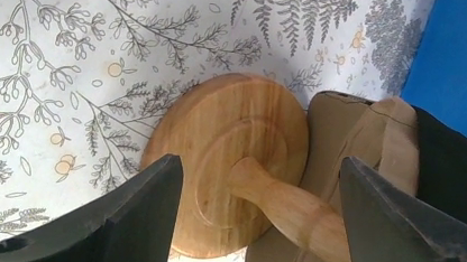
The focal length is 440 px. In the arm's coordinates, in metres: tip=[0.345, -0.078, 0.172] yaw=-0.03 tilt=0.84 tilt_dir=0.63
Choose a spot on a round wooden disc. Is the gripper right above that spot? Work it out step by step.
Round wooden disc: at (236, 118)
Spot straight below the gripper: (84, 58)
Error right in the image ≈ 0.094 m
Error up in the image ≈ -0.058 m
Image right, in the arm's axes = (cos(yaw), sin(yaw)) = (cos(-0.03), sin(-0.03)) = (1.000, -0.030)
Image up, in the arm's axes = (-sin(yaw), cos(yaw)) = (0.030, 1.000)
Move = error right × image right + error up × image up = 0.094 × (1.000, -0.030) + (-0.058) × (0.030, 1.000) = (0.092, -0.061) m
Goal = tip + move = (0.345, -0.078) + (0.092, -0.061) = (0.437, -0.139) m
Distance to move = √(0.092² + (-0.061)²) = 0.110 m
Lined up (within 0.02 m)? 0.110 ≥ 0.02, so no
